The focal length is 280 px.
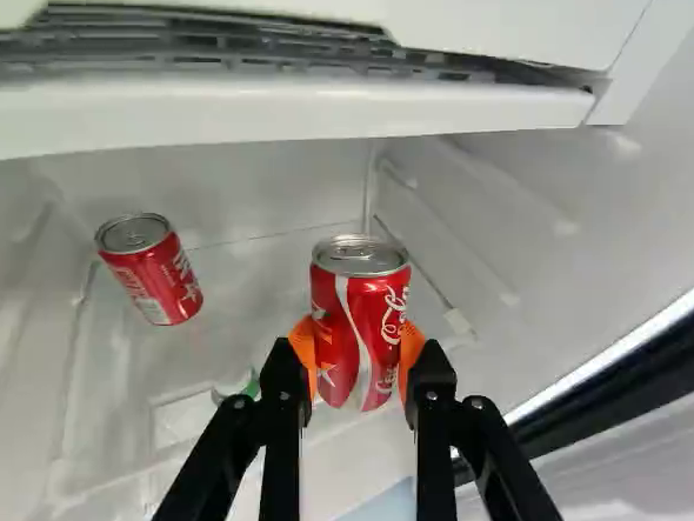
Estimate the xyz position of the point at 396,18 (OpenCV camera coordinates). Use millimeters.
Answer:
(14, -68, 82)

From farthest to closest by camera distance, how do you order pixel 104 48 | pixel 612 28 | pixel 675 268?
pixel 675 268
pixel 612 28
pixel 104 48

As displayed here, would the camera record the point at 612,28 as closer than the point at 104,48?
No

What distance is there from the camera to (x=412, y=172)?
0.357m

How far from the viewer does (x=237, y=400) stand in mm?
122

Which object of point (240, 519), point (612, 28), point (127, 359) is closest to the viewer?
point (612, 28)

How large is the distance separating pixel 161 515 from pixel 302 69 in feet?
0.452

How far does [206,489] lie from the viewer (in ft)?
0.282

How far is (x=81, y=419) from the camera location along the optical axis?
0.769 feet

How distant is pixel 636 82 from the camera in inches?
5.64

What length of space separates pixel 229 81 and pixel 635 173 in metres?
0.223

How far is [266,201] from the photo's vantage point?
39.0 centimetres

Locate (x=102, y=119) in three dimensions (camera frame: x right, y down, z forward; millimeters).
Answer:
(-62, -36, 75)

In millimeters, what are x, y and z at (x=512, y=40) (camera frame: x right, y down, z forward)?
(58, -78, 100)

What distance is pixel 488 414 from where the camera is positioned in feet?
0.360

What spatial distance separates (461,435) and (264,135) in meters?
0.135

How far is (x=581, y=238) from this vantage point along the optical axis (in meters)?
0.197

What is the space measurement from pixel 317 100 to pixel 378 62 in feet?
0.081

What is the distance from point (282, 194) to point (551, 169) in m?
0.304

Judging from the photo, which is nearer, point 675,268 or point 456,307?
point 675,268

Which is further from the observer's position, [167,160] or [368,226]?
[368,226]

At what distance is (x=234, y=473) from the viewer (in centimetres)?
10.6

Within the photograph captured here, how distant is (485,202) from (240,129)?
243mm
